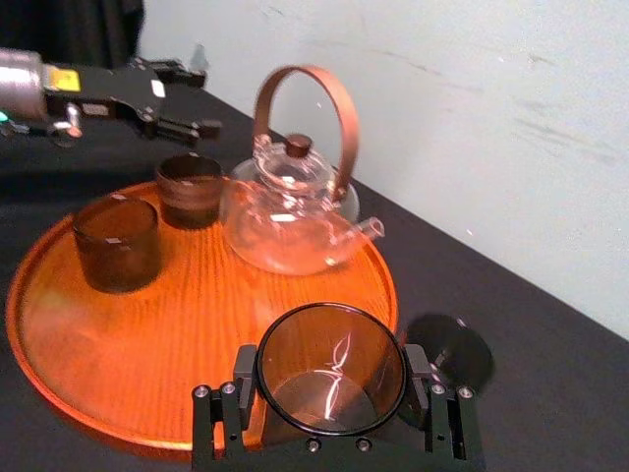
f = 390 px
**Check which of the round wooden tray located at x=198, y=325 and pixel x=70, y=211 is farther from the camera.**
pixel x=70, y=211

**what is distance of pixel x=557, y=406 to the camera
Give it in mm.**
320 millimeters

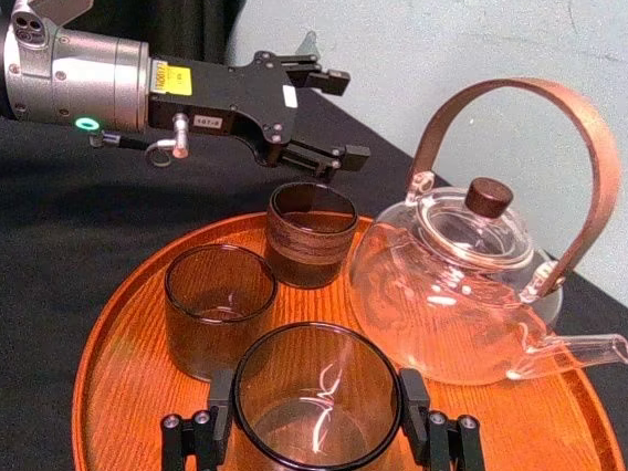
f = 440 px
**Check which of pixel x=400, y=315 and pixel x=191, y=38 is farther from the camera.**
pixel x=191, y=38

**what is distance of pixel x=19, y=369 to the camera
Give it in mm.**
251 millimeters

